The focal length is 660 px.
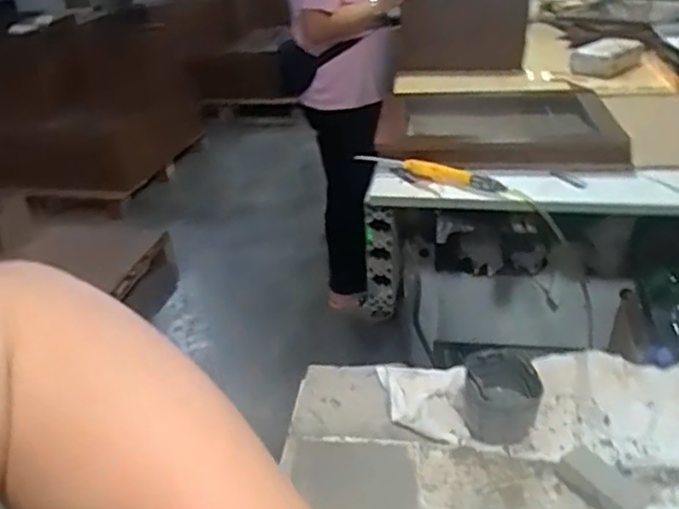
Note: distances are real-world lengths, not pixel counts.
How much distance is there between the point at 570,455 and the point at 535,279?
106.1 cm

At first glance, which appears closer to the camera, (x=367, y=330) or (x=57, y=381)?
(x=57, y=381)

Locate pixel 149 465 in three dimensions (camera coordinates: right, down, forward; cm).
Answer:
(-6.1, 6.7, 21.0)

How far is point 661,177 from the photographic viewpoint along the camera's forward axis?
120.1 cm

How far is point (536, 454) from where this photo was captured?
1.926 feet

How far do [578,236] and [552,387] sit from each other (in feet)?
3.088

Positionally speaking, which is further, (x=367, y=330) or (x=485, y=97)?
(x=367, y=330)

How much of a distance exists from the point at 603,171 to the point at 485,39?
0.747 m

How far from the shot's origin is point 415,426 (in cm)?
62.2

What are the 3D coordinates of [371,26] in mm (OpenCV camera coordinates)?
(88, -620, 1784)

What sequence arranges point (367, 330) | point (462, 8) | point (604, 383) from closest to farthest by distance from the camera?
point (604, 383) → point (462, 8) → point (367, 330)

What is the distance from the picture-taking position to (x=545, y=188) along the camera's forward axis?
1.191 metres

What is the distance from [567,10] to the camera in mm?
2235

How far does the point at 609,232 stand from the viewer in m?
1.504

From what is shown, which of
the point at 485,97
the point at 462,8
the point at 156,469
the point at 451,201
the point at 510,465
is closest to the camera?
the point at 156,469

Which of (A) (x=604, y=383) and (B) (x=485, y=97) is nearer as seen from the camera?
(A) (x=604, y=383)

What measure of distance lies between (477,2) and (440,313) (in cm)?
84.1

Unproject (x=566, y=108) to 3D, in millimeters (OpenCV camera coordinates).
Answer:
(503, -324, 1451)

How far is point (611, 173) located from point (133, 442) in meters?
1.179

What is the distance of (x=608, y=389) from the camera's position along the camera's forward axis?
2.109 ft

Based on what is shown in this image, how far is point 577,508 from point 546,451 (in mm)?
63

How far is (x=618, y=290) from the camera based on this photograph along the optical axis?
4.993 feet

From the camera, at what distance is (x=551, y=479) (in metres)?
0.565
